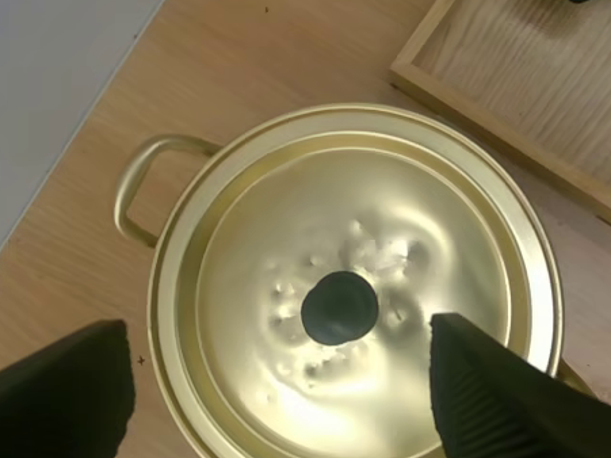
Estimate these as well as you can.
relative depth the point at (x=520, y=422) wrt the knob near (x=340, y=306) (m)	-0.120
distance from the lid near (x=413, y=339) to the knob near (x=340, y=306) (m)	0.039
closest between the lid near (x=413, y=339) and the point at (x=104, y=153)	lid near (x=413, y=339)
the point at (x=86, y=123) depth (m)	0.329
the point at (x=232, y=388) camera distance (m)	0.230
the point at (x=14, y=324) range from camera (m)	0.334
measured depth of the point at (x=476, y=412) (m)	0.090
